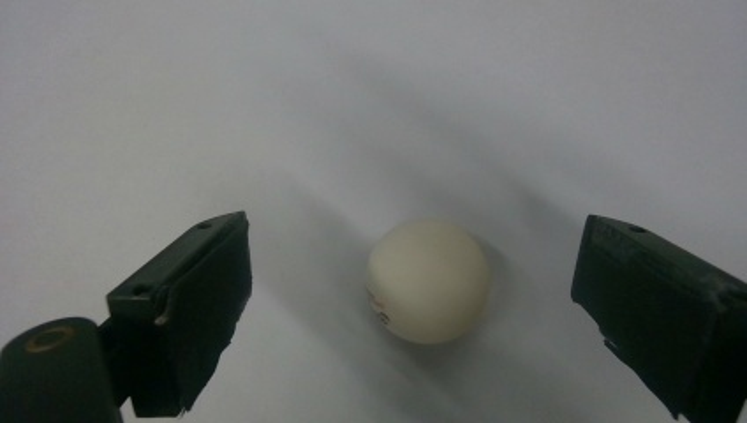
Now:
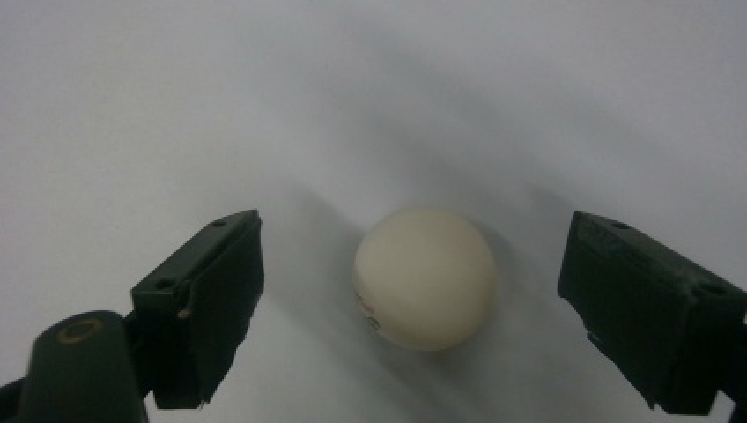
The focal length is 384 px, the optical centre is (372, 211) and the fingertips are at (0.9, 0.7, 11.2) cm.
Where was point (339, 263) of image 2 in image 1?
[347, 265]
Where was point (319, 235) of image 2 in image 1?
[329, 241]
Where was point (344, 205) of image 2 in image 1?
[352, 215]
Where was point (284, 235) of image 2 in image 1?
[293, 239]
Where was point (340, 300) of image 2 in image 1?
[349, 299]
